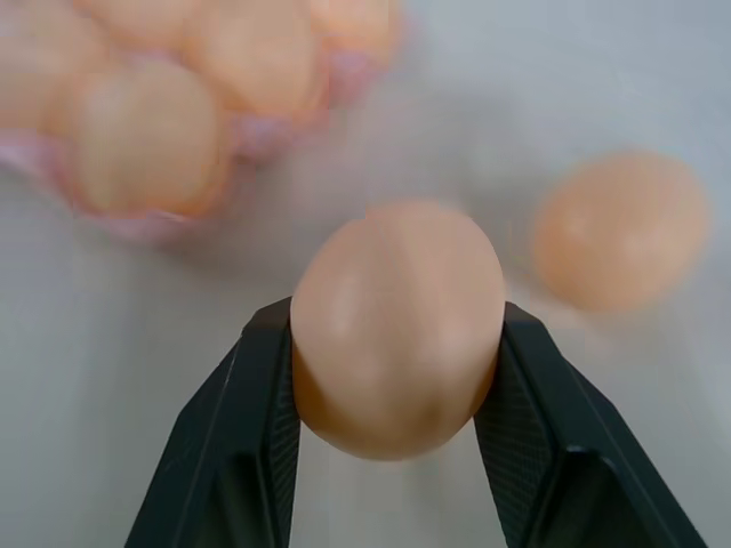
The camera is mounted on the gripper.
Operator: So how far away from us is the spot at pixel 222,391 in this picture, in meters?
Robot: It's roughly 0.063 meters from the lens.
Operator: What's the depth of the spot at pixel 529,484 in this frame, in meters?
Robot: Roughly 0.063 meters from the viewpoint.
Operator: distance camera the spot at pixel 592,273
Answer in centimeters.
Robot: Around 11.9 centimeters.
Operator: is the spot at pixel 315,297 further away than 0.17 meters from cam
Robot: no
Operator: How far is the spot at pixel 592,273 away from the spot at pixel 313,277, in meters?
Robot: About 0.081 meters, straight-line.
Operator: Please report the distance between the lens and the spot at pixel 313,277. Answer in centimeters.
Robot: 7.6 centimeters from the camera.
